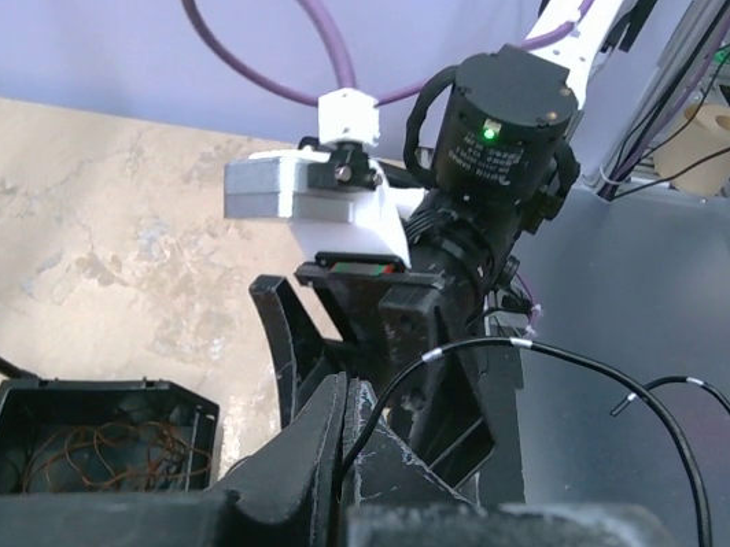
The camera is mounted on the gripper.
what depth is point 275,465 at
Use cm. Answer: ~8cm
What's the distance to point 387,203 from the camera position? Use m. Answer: ~0.23m
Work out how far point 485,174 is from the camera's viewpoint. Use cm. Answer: ~25cm
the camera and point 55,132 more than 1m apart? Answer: no
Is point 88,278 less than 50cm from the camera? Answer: no
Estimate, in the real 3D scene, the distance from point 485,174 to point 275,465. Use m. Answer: ~0.20m
